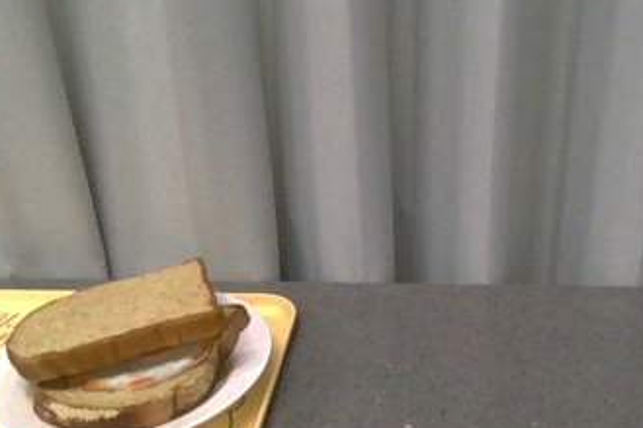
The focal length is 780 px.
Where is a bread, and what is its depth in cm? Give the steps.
Pixel: (128, 317)
Opposite edges: (9, 351), (214, 294)
Span in pixels = √((214 − 9)² + (351 − 294)²) = 213 px
Physical span ≈ 13.6 cm
Distance from the camera = focal length × physical span ÷ span in pixels = 780 × 13.6 ÷ 213 = 49.8 cm
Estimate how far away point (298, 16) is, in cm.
63.2
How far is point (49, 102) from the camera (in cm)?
65.5
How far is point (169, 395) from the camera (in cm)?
50.5
